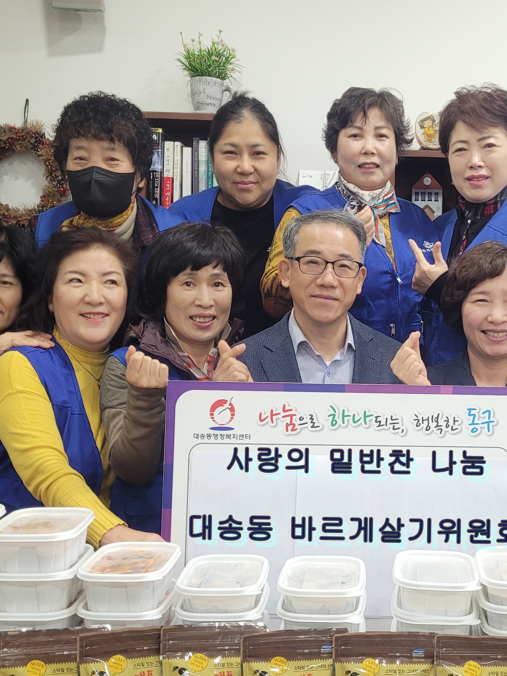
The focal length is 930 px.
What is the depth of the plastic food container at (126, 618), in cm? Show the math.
Edge pixels: (77, 613), (174, 602)
Real span ≈ 15.7 cm
Span in the image = √((174 - 77)² + (613 - 602)²) = 98 px
Depth = focal length × real span / span in the image = 930 × 15.7 / 98 = 149.0 cm
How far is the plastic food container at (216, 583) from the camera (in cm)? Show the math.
Edge pixels: (176, 583), (266, 583)
Real span ≈ 13.7 cm
Span in the image = 266 - 176 = 90 px
Depth = focal length × real span / span in the image = 930 × 13.7 / 90 = 141.6 cm
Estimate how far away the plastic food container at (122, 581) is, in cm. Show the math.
Edge pixels: (77, 575), (176, 575)
Real span ≈ 15.8 cm
Span in the image = 176 - 77 = 99 px
Depth = focal length × real span / span in the image = 930 × 15.8 / 99 = 148.4 cm
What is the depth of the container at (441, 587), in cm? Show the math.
Edge pixels: (393, 580), (478, 580)
Real span ≈ 12.9 cm
Span in the image = 478 - 393 = 85 px
Depth = focal length × real span / span in the image = 930 × 12.9 / 85 = 141.1 cm
